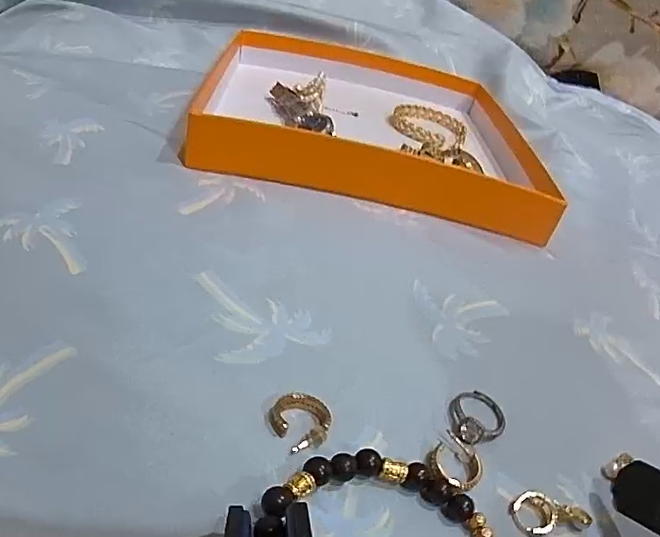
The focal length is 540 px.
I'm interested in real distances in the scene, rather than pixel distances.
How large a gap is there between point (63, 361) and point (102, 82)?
10.34 inches

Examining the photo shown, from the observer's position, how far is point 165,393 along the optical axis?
15.2 centimetres

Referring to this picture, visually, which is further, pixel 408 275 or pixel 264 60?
pixel 264 60

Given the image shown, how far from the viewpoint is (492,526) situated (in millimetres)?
141

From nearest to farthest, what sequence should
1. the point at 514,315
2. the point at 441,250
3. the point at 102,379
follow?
1. the point at 102,379
2. the point at 514,315
3. the point at 441,250

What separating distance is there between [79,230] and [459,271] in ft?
0.56

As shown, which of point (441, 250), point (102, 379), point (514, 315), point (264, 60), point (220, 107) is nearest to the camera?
point (102, 379)

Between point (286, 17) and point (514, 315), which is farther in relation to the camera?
point (286, 17)

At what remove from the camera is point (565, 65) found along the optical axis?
1.968ft

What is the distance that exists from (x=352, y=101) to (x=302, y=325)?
261 mm

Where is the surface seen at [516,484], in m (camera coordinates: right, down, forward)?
(0.062, 0.066, 0.156)

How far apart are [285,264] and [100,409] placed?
0.10m

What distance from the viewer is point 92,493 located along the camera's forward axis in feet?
0.39

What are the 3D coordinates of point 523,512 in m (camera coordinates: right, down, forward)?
(0.063, 0.072, 0.148)

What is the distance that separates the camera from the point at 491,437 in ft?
0.56

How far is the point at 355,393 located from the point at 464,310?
0.252 feet

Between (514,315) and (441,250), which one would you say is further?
(441,250)

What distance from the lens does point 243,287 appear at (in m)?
0.20

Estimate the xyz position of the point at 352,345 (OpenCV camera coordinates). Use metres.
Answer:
(0.008, 0.027, 0.189)

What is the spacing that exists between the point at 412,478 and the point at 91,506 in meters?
0.09

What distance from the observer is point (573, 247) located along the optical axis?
0.31 m

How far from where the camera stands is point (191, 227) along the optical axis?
0.735 feet

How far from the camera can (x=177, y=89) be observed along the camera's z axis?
356 millimetres
